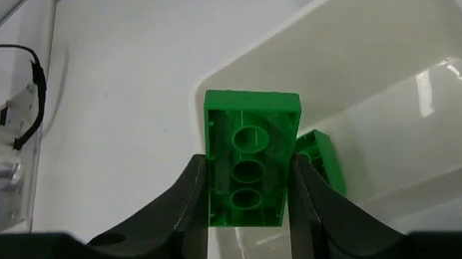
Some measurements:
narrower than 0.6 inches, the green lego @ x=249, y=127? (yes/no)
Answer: no
